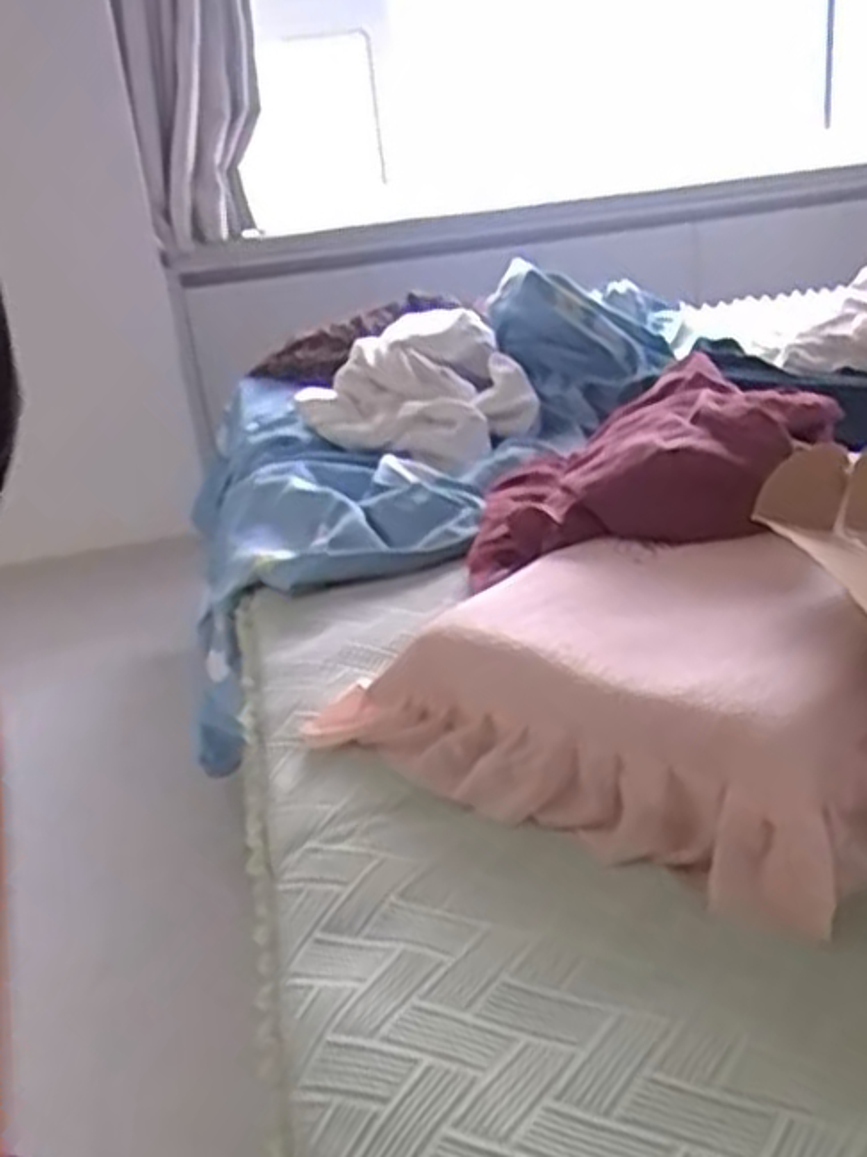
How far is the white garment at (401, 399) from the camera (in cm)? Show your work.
Endpoints: (310, 429), (492, 327)
Real size ≈ 27.3 cm
Size in the image = √((492 − 310)² + (429 − 327)²) = 209 px
Focal length ≈ 1200 px
Depth = focal length × real size / size in the image = 1200 × 27.3 / 209 = 156.7 cm
